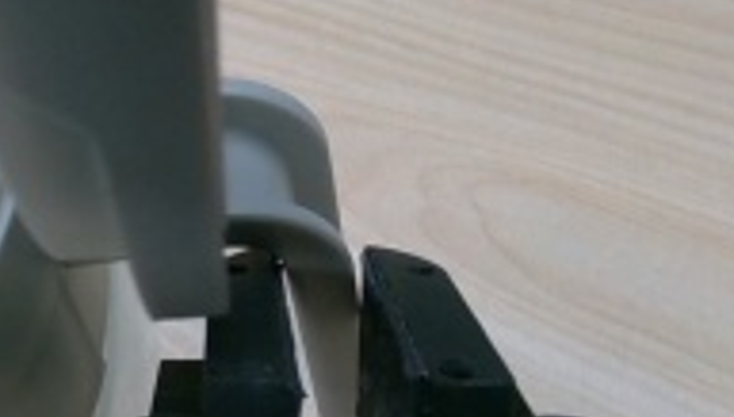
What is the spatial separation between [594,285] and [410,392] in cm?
13.0

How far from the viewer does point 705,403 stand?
0.591 feet

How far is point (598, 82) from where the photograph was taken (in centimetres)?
24.0

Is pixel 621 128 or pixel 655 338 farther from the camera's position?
pixel 621 128

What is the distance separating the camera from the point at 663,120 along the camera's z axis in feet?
0.758

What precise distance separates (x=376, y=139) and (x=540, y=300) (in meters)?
0.061

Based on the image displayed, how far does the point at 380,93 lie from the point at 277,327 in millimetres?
157

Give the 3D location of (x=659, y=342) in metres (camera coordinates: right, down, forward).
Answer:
(0.062, 0.029, 0.189)

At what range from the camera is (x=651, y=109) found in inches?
9.20

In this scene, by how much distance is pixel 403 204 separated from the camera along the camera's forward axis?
211mm

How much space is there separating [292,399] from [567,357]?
122 mm

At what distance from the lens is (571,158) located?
222mm

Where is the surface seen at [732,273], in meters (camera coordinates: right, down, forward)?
(0.082, 0.015, 0.201)

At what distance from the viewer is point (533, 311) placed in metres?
0.193

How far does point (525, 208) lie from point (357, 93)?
0.058 metres

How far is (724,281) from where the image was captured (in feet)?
0.655

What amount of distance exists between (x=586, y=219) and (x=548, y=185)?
13 millimetres

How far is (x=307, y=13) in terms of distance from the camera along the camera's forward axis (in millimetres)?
257

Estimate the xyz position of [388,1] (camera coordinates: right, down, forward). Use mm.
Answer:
(5, -62, 260)
